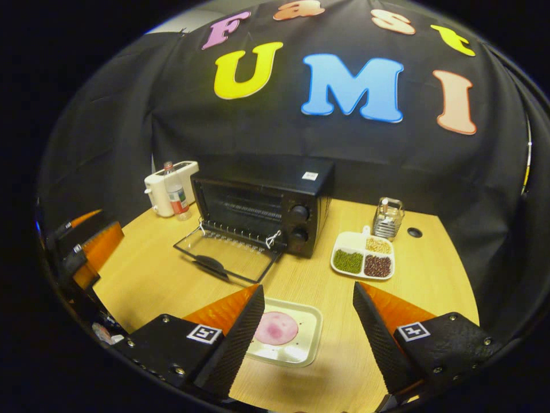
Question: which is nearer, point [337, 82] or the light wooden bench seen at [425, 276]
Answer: light wooden bench seen at [425, 276]

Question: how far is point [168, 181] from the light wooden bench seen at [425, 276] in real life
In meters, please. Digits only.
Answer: 0.845

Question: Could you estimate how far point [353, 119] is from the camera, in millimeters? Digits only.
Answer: 538

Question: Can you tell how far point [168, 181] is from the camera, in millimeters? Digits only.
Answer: 537

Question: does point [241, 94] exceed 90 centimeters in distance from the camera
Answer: No.

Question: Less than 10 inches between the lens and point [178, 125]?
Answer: No.

